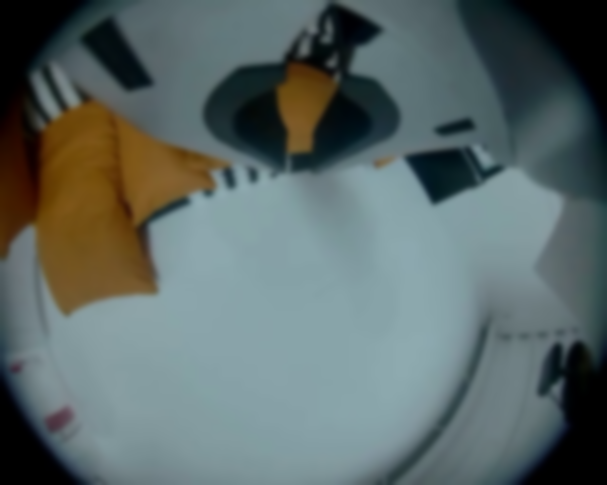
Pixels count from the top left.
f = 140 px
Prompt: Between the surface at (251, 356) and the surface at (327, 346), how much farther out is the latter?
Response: The distance from the camera to the surface at (327, 346) minus the distance to the surface at (251, 356) comes out to 56 millimeters.

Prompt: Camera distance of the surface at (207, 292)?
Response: The surface at (207, 292) appears at a camera distance of 286 millimeters.

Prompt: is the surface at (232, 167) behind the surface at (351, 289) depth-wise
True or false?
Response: false

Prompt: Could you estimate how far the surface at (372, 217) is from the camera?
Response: From the viewpoint of this photo, the surface at (372, 217) is 486 millimeters away.

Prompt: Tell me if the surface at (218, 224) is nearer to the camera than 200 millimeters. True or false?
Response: false

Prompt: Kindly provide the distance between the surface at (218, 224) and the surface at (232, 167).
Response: The direct distance between the surface at (218, 224) and the surface at (232, 167) works out to 150 millimeters.

